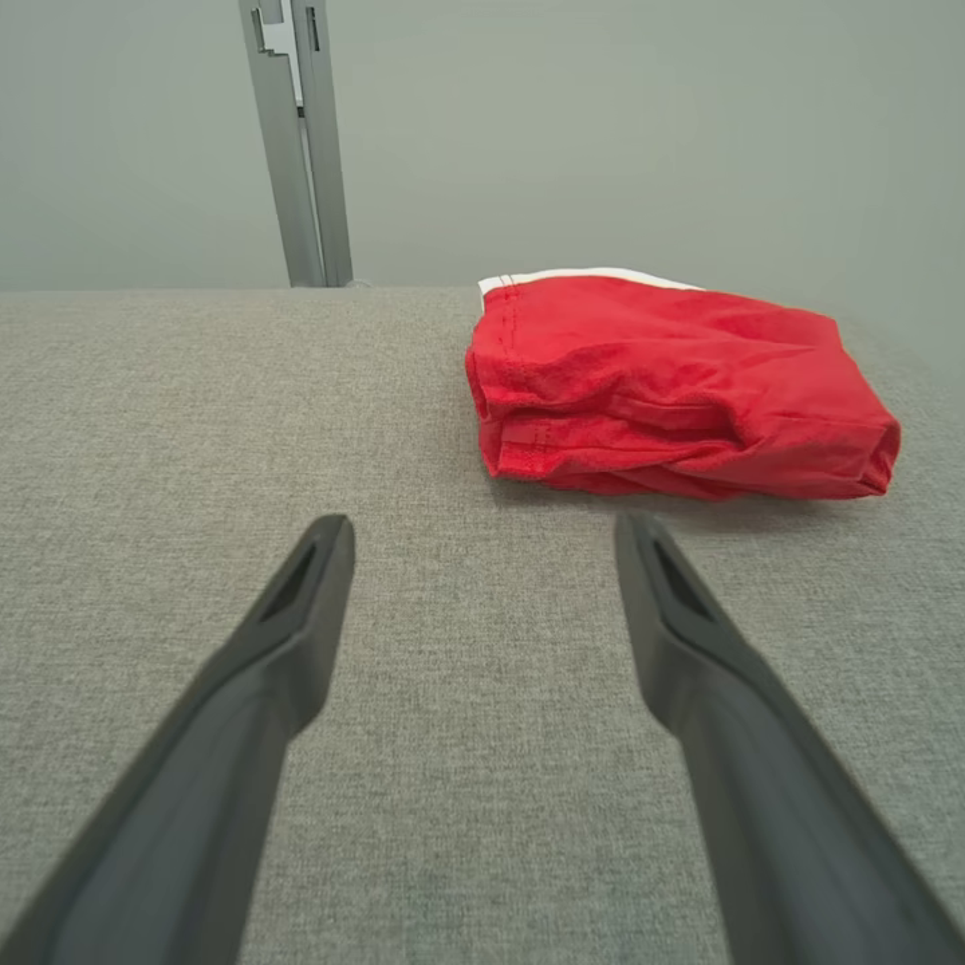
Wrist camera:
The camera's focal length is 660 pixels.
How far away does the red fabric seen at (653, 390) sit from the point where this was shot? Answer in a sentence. The camera is separated from the red fabric seen at (653, 390) by 23.4 cm.
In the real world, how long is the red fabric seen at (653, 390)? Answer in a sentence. Based on the photo, the length of the red fabric seen at (653, 390) is estimated at 14.3 cm.
